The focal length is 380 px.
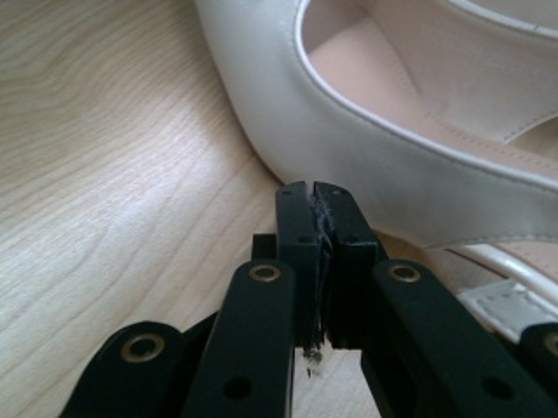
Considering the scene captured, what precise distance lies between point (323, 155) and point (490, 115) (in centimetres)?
6.6

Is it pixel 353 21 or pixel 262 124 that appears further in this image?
pixel 353 21

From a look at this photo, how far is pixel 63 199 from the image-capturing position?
103 mm

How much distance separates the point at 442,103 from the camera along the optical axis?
0.138m

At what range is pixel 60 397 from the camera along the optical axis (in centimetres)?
9.1

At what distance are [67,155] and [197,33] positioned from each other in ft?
0.207

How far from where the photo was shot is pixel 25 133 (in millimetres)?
104

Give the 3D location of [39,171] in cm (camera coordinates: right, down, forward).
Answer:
(-6.6, -1.0, 10.3)

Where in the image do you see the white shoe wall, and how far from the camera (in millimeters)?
[426,112], 145 millimeters

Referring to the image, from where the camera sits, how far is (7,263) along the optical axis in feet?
0.309

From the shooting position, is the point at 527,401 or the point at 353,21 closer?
the point at 527,401

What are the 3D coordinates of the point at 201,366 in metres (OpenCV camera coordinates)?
(-0.011, 0.022, 0.051)

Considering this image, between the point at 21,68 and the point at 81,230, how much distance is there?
0.052 meters

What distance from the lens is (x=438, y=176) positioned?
3.40 inches

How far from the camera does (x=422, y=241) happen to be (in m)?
0.098

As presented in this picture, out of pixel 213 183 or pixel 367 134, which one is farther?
pixel 213 183

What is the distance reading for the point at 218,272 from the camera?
0.113 m

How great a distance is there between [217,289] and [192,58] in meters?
0.079
